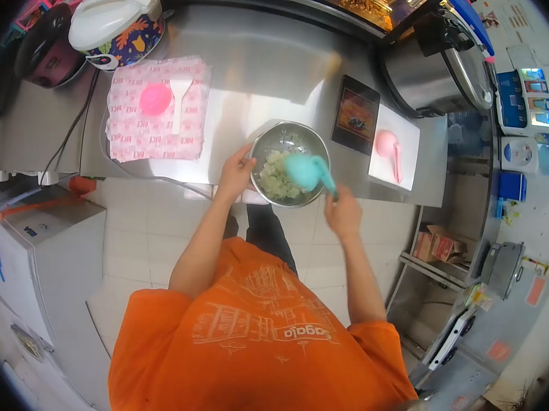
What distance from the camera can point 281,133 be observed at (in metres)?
0.56

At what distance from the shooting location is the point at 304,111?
3.932 feet

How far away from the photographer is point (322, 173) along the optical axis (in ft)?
1.49

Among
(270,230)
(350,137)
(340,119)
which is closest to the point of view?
(340,119)

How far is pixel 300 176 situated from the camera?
45.2cm

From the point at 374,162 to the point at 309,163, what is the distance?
330 mm

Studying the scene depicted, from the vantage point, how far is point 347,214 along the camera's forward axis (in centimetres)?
40.8

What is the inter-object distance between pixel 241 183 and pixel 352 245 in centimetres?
26.1

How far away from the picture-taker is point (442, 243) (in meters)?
1.34

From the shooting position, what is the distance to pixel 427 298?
1829mm

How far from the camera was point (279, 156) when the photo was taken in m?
0.54

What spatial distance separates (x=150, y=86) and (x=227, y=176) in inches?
13.01

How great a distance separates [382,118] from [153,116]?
727 millimetres

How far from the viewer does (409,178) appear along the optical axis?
2.296ft

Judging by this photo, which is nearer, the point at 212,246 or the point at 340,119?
the point at 212,246

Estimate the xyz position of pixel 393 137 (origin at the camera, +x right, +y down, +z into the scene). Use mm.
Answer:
(415, -238, 624)

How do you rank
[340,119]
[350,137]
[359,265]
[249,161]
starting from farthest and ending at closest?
[350,137] > [340,119] > [249,161] > [359,265]

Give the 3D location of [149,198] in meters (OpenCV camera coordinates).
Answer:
(-0.826, -0.043, 1.207)

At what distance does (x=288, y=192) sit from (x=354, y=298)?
30.8 cm

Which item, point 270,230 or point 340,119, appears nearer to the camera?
point 340,119

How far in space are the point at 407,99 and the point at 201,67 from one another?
2.289 ft

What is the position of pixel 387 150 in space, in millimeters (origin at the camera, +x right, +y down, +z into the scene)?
(389, -188, 630)
